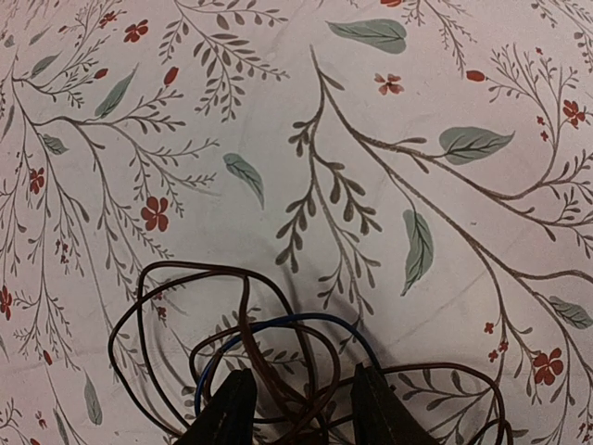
distance from camera to the spot at pixel (x=502, y=101) (centimetres)? Digits only.
10.1

How much further from the lens than the spot at pixel (x=423, y=385) is the spot at pixel (x=233, y=15) (centimetres)? Digits only.
3.2

i need the depth for the spot at pixel (x=223, y=354)
In centimetres, please. Digits only.
10.3

What depth does the camera see the spot at pixel (x=340, y=343) at (centimetres)? Digits only.
9.8

Is the spot at pixel (x=279, y=30) nearer than 30 cm to the camera or not?
yep

Let me know the depth of the spot at pixel (x=372, y=193). In centimetres, please. Digits only.
10.4

Between the spot at pixel (x=423, y=385) and the spot at pixel (x=233, y=15), what's the distance (centimetres)? Digits only.
17.1

